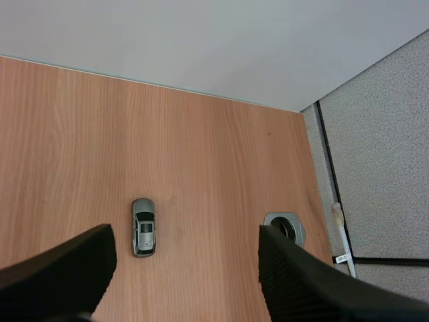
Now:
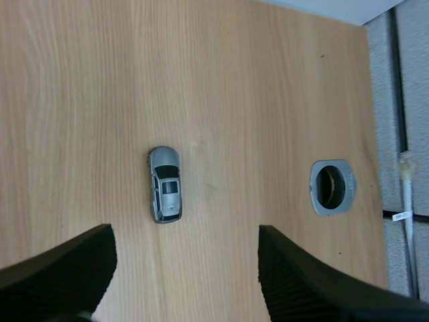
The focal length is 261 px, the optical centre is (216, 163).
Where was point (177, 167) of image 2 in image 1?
[153, 213]
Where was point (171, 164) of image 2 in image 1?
[148, 211]
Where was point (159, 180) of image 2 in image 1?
[139, 222]
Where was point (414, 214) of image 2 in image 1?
[353, 256]
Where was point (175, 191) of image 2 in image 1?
[151, 231]
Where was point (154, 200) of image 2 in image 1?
[134, 238]
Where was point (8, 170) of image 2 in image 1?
[29, 213]
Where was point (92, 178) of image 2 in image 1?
[89, 221]
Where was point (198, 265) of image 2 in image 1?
[168, 297]
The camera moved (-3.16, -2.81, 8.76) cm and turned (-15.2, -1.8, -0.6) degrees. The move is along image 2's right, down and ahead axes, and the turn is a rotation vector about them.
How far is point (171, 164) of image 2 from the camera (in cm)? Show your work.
In image 1: (148, 211)
Lens distortion: small
Without the rotation = (148, 211) rotated by (15.2, 1.8, 0.6) degrees = (157, 140)
Parallax in y = 140 − 164 = -24 px
Pixels from centre = 140 − 163 = -23 px
Depth = (focal length × move down − pixels from centre × move ahead) ÷ parallax = (261 × (-2.81) − (-23) × 8.76) ÷ (-24) = (-733.41 − (-201.48)) ÷ (-24) = -531.93 ÷ (-24) = 22.2 cm
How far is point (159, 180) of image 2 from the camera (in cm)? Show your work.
In image 1: (139, 222)
Lens distortion: small
Without the rotation = (139, 222) rotated by (15.2, 1.8, 0.6) degrees = (149, 151)
Parallax in y = 151 − 180 = -29 px
Pixels from centre = 151 − 163 = -12 px
Depth = (focal length × move down − pixels from centre × move ahead) ÷ parallax = (261 × (-2.81) − (-12) × 8.76) ÷ (-29) = (-733.41 − (-105.12)) ÷ (-29) = -628.29 ÷ (-29) = 21.7 cm
